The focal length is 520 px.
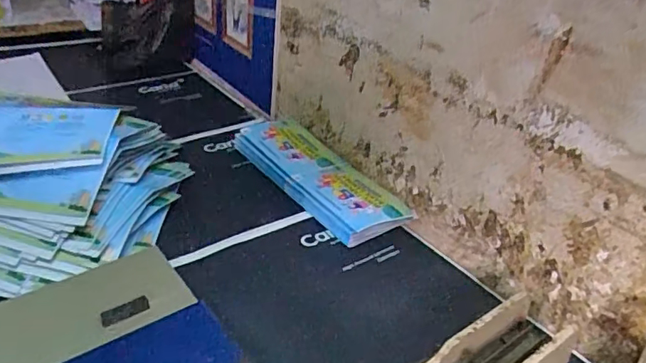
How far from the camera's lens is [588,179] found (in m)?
0.52

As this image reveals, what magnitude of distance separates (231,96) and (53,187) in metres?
0.51

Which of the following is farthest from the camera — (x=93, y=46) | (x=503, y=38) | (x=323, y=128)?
(x=93, y=46)

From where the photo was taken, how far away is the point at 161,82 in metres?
1.11

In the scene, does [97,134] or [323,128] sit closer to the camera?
[97,134]

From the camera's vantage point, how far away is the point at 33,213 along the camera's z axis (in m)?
0.59

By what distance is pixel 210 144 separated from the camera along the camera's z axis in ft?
2.93

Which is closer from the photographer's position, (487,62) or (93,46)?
(487,62)

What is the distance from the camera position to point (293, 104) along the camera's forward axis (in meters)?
0.93

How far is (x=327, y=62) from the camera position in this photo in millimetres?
836

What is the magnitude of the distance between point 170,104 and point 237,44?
188 mm

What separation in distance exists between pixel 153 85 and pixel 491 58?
0.76 m

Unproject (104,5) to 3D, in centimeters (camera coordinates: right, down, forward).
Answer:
(-51.4, -41.5, 121.8)

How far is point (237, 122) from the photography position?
1.01 m

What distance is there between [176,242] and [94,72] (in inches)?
31.88

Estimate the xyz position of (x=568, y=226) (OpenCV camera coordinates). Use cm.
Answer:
(26.2, 4.8, 55.3)

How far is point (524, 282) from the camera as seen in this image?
61.1 centimetres

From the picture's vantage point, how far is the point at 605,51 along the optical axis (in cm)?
48.2

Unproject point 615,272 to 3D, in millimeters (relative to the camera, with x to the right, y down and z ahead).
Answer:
(296, 92, 522)

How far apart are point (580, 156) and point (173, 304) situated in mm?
439

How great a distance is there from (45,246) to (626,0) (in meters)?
0.64

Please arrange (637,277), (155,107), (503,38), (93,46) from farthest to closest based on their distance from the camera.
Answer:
(93,46), (155,107), (503,38), (637,277)
